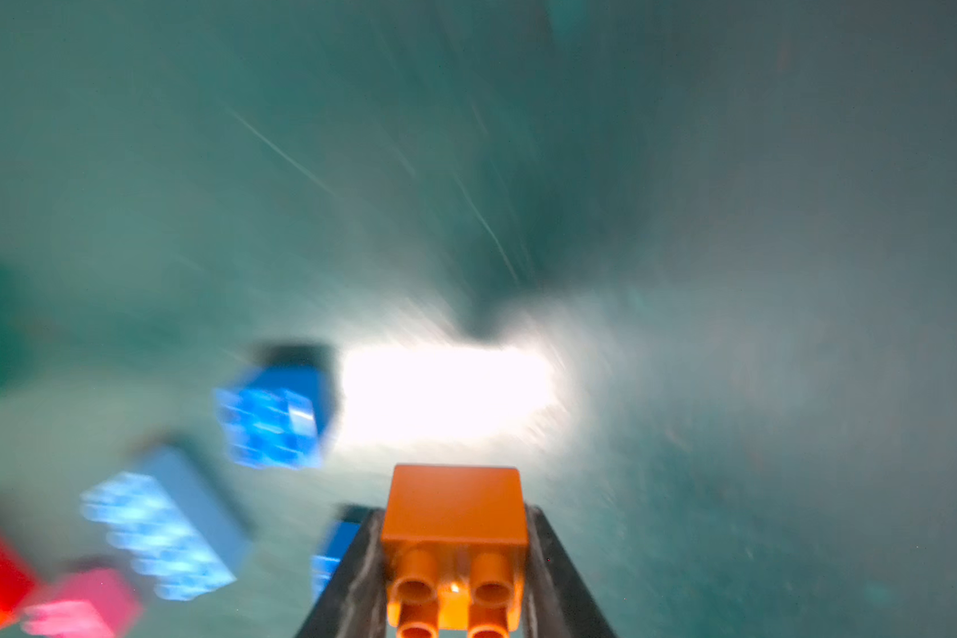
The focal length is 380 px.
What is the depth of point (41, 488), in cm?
21.4
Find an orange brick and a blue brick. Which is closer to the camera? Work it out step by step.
Orange brick: at (455, 511), depth ≈ 8.5 cm
Blue brick: at (273, 411), depth ≈ 15.1 cm
Comparison: 8.5 < 15.1
Answer: orange brick
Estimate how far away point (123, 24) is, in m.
0.138
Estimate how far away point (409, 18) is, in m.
0.126
